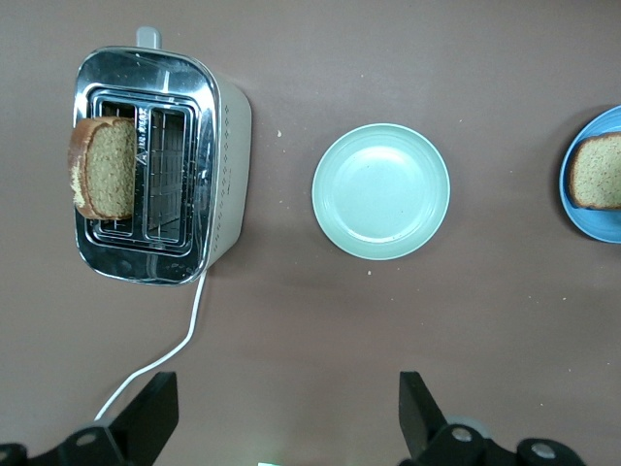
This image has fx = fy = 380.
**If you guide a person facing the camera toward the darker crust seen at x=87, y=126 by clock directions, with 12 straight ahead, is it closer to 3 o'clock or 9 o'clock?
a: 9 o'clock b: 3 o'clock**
b

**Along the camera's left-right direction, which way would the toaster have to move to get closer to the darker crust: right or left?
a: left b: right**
a

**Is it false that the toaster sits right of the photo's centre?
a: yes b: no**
a

